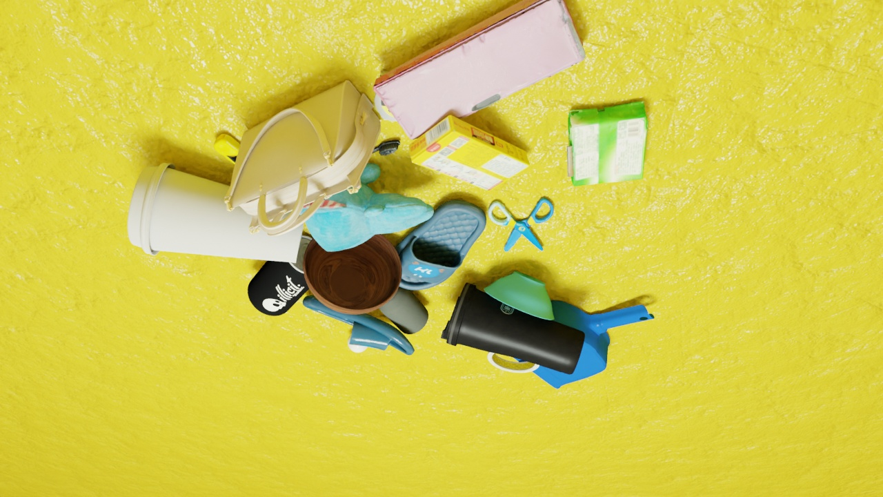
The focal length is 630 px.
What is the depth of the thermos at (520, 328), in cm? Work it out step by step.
Opposite edges: (453, 310), (577, 364)
Real span across the line of sight ≈ 22.0 cm
Apparent span = √((577 − 453)² + (364 − 310)²) = 135 px
Distance from the camera = focal length × real span / apparent span = 630 × 22.0 / 135 = 102.7 cm
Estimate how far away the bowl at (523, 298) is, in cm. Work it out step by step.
Opposite edges: (484, 288), (554, 317)
Real span across the line of sight ≈ 12.1 cm
Apparent span = √((554 − 484)² + (317 − 288)²) = 76 px
Distance from the camera = focal length × real span / apparent span = 630 × 12.1 / 76 = 100.3 cm
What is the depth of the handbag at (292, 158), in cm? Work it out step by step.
Opposite edges: (227, 206), (377, 116)
Real span across the line of sight ≈ 21.4 cm
Apparent span = √((377 − 227)² + (206 − 116)²) = 175 px
Distance from the camera = focal length × real span / apparent span = 630 × 21.4 / 175 = 77.0 cm
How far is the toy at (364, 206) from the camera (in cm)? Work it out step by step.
Opposite edges: (306, 225), (433, 210)
Real span across the line of sight ≈ 17.6 cm
Apparent span = √((433 − 306)² + (225 − 210)²) = 128 px
Distance from the camera = focal length × real span / apparent span = 630 × 17.6 / 128 = 86.6 cm
